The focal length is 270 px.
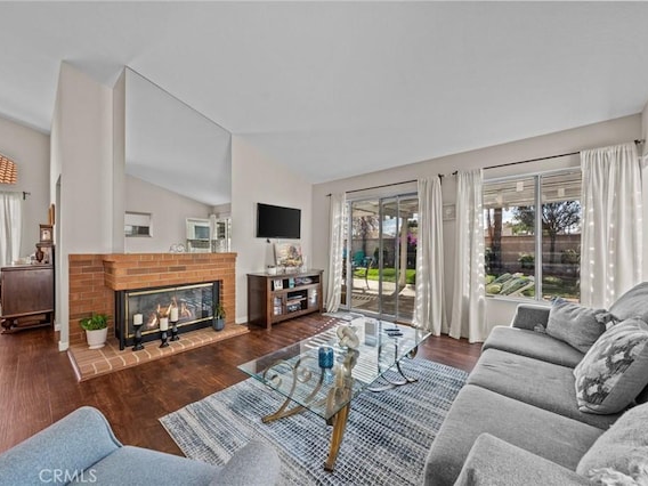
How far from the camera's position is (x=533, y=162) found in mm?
3072

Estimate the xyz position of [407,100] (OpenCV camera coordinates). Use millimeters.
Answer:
(827, -1402, 2642)

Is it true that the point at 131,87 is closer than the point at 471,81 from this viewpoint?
No

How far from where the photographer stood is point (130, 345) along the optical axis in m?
2.90

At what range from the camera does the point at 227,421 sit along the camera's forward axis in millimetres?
1786

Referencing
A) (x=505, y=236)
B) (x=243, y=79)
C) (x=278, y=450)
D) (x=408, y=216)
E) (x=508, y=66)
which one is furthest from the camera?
(x=408, y=216)

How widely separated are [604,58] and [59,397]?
475 cm

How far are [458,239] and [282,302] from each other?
104 inches

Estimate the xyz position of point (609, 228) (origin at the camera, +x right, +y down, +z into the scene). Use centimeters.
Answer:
(274, -14, 257)

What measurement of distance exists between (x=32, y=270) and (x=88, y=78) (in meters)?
2.58

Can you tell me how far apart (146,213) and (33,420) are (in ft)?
6.62

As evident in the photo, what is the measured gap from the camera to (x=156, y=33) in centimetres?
227

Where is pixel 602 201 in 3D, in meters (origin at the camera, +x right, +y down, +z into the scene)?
(2.71, -0.40, 2.60)

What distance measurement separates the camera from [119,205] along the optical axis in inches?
117

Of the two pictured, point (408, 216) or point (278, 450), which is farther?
point (408, 216)

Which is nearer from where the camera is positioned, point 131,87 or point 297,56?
point 297,56

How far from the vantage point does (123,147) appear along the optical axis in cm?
301

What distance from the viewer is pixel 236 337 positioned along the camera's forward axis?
3.43m

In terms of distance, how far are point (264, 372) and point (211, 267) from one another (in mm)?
2125

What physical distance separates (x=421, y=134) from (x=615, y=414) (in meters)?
2.86

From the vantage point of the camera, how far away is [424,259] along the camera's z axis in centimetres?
375

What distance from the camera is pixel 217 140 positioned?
12.1 ft

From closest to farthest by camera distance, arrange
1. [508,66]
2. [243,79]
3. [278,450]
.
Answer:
[278,450], [508,66], [243,79]
